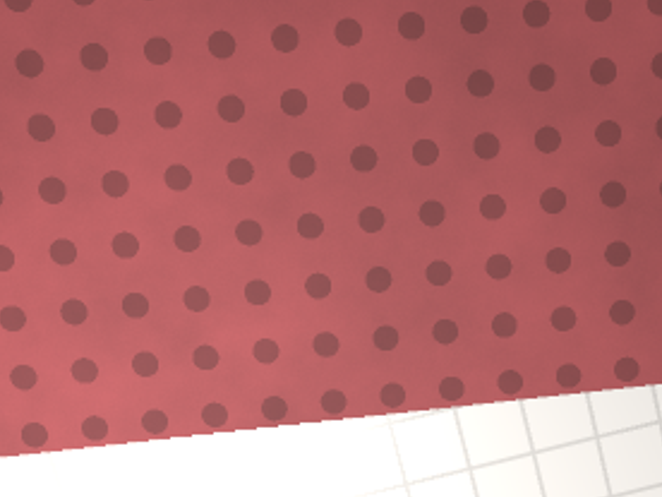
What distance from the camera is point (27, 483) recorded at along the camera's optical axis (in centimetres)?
32.4

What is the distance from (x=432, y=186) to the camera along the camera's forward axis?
0.915ft

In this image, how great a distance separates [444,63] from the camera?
10.69 inches

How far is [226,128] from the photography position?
289mm

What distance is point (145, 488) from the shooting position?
0.32m

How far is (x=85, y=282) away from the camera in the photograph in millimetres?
307

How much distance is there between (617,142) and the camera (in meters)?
0.26

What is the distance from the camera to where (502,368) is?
0.28 metres

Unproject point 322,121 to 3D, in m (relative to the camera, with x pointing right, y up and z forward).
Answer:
(-0.002, 0.048, 0.283)

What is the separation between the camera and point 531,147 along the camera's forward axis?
27.0 cm
